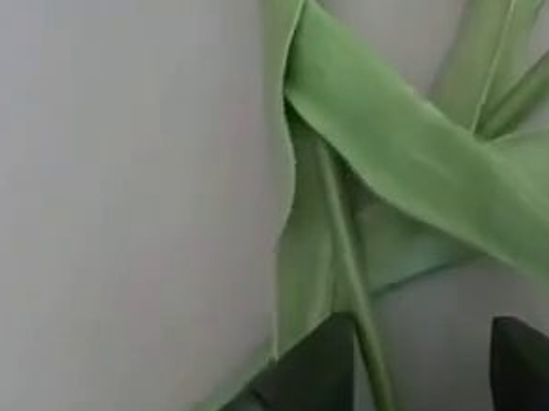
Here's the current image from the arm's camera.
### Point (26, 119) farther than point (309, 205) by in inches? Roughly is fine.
2 inches

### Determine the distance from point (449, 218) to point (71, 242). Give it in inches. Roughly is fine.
4 inches

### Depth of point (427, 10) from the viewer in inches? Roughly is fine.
5 inches

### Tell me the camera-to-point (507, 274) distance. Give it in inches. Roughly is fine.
4 inches

